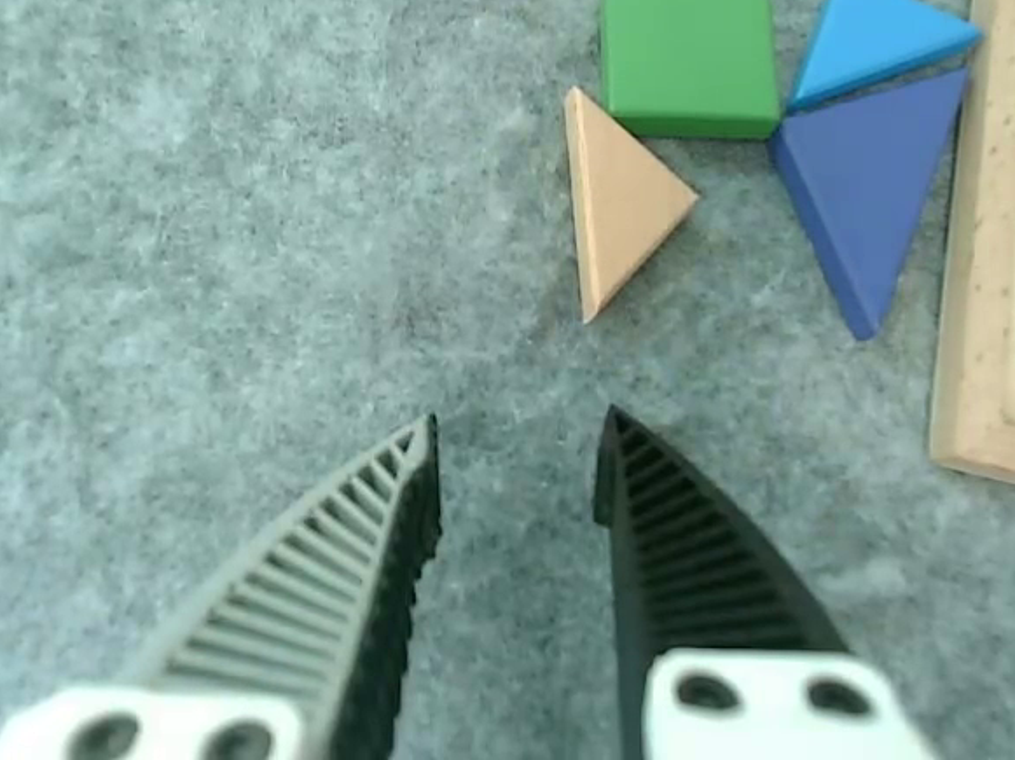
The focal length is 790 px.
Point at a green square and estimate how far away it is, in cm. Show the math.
Position in the image: (689, 60)
Edge pixels: (602, 52), (773, 56)
Apparent size = sqrt((773 - 602)**2 + (56 - 52)**2) = 171 px
Actual size ~ 3.5 cm
Distance from the camera = focal length * actual size / apparent size = 790 * 3.5 / 171 = 16.2 cm
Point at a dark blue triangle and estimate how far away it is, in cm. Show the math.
Position in the image: (860, 158)
Edge pixels: (772, 156), (921, 208)
Apparent size = sqrt((921 - 772)**2 + (208 - 156)**2) = 158 px
Actual size ~ 3.1 cm
Distance from the camera = focal length * actual size / apparent size = 790 * 3.1 / 158 = 15.5 cm
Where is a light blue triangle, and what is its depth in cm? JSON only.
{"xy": [874, 34], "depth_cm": 16.8}
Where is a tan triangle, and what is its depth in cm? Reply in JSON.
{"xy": [629, 200], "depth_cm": 15.3}
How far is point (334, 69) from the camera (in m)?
0.16
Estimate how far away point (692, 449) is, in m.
0.15
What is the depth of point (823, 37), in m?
0.17
